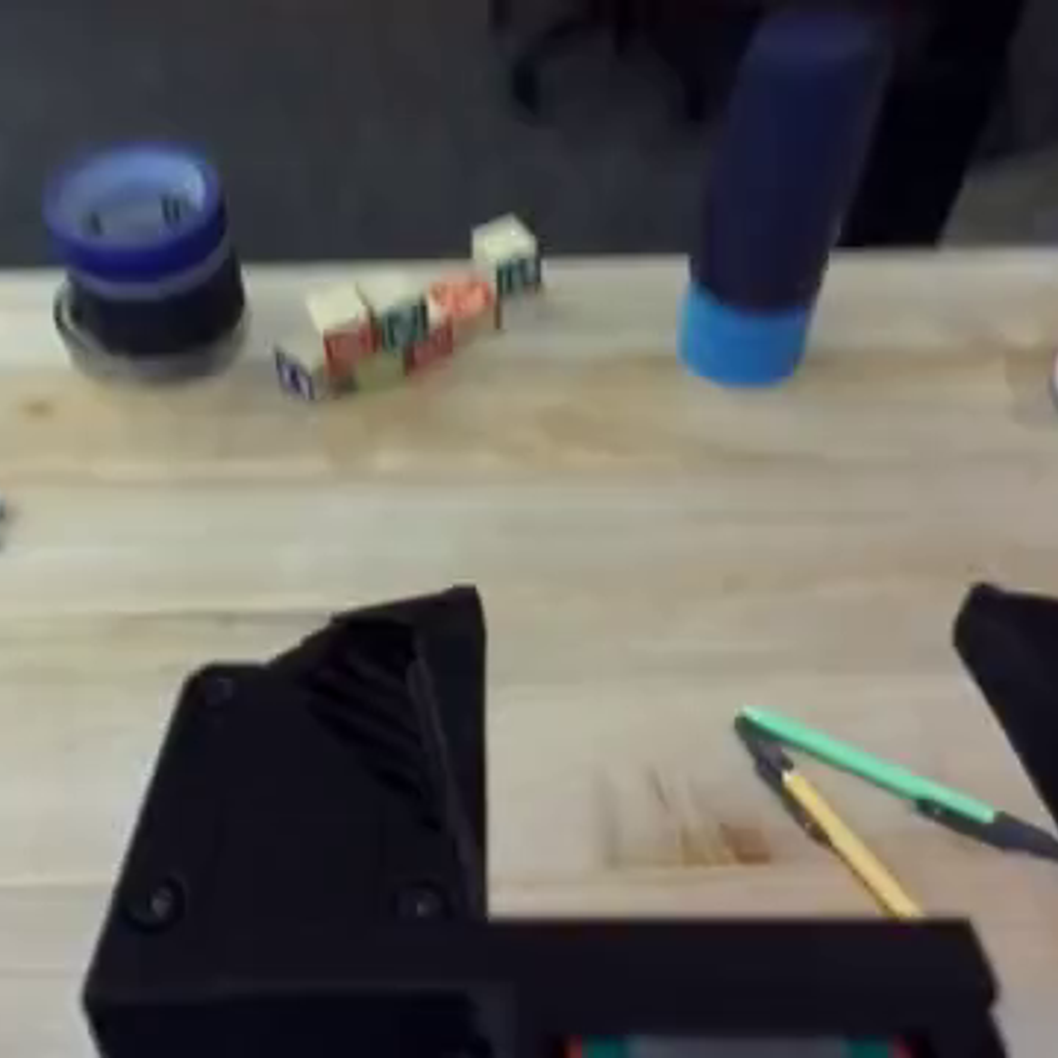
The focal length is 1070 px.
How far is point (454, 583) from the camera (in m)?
0.550
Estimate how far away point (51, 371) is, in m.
0.648
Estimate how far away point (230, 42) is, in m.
2.583
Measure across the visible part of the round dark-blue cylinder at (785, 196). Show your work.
Physical span ≈ 7.0 cm
Edges: (710, 172), (841, 214)
Span in pixels = √((841 − 710)² + (214 − 172)²) = 138 px
